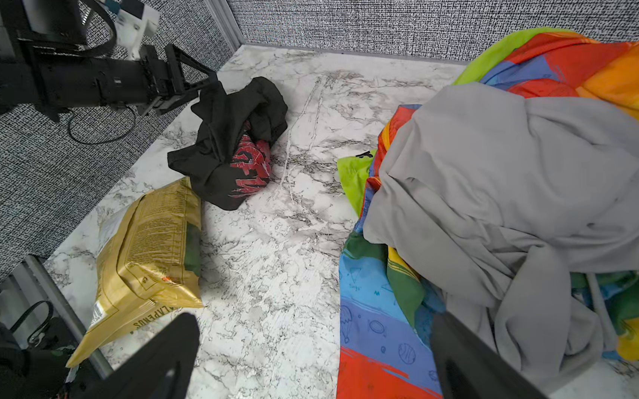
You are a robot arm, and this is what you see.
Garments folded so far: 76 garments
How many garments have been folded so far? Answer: So far, 76 garments have been folded.
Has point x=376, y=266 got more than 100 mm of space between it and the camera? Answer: yes
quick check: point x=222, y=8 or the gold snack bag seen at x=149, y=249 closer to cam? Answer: the gold snack bag seen at x=149, y=249
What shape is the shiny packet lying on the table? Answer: Puffy, roughly rectangular pouch
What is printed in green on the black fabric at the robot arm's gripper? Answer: The print on the black fabric is red, not green.
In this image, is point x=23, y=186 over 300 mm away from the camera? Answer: yes
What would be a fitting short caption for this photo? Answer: Robot arm gripping fabric over a marbled table
